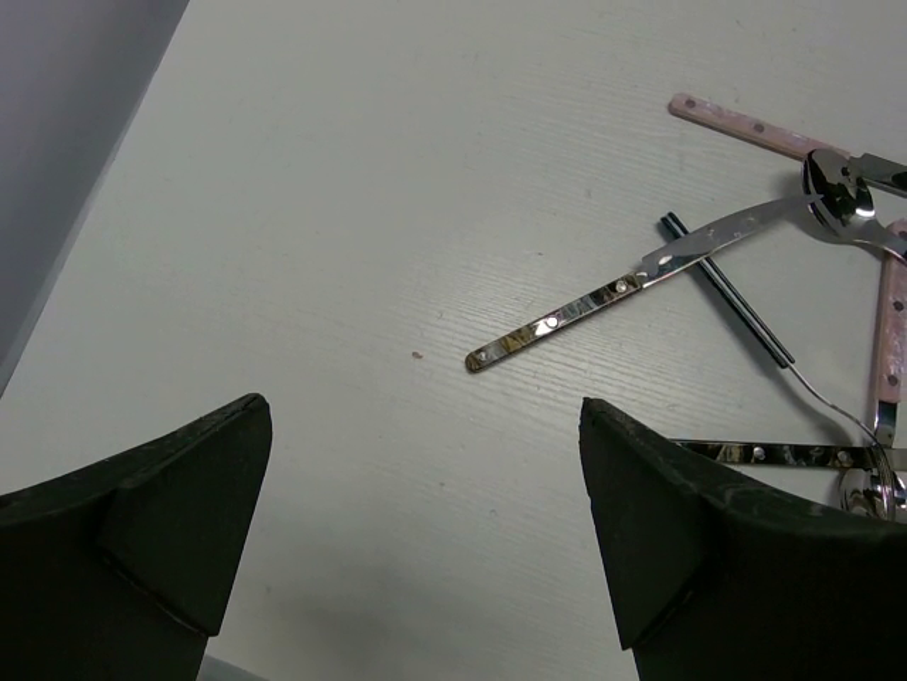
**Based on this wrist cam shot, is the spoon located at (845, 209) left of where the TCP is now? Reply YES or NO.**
NO

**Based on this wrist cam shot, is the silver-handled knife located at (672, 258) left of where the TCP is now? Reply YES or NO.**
NO

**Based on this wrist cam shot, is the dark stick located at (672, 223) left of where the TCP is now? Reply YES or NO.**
NO

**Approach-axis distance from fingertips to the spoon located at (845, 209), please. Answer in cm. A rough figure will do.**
20 cm

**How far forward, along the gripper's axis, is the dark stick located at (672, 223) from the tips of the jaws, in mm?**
200 mm

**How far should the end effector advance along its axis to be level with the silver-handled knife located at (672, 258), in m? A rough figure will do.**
0.18 m

